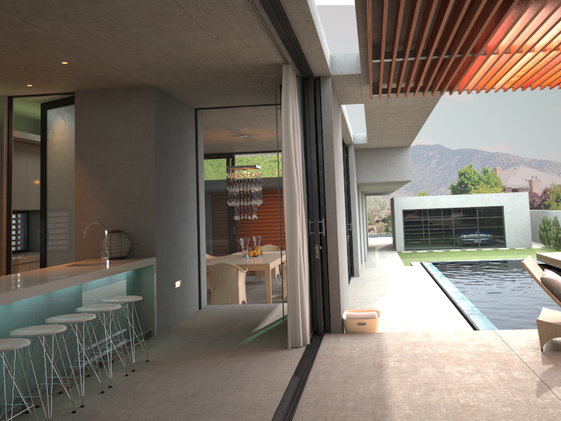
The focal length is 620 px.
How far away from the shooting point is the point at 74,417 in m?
4.62

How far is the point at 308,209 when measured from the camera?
7419mm

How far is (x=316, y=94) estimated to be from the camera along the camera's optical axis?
23.7 ft

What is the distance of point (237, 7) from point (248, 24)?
1.45 feet

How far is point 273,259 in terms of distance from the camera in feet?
38.5

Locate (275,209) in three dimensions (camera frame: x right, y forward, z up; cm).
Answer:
(-16, 2019, 4)

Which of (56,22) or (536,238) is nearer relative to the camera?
(56,22)

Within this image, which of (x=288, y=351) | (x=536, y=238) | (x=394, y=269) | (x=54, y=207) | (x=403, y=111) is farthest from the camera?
(x=536, y=238)

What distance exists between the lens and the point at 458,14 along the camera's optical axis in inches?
172

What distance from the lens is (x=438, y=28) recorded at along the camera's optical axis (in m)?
4.73

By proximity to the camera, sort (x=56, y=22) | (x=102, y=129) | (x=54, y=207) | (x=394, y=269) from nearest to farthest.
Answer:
1. (x=56, y=22)
2. (x=102, y=129)
3. (x=54, y=207)
4. (x=394, y=269)

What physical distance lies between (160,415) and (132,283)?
2845mm

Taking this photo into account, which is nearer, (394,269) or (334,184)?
(334,184)

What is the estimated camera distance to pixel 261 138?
44.3ft

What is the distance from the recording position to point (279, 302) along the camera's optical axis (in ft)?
38.2

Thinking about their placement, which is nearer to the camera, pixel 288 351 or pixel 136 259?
pixel 288 351

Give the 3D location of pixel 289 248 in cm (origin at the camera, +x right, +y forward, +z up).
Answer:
(10, 649, -39)

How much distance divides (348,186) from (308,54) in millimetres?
9473

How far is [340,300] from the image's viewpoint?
283 inches

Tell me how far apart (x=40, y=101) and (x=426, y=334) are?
18.7 ft

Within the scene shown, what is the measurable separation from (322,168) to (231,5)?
9.74 ft

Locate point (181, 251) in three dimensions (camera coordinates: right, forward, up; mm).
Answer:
(-1321, 8459, -538)

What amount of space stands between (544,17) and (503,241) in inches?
1130
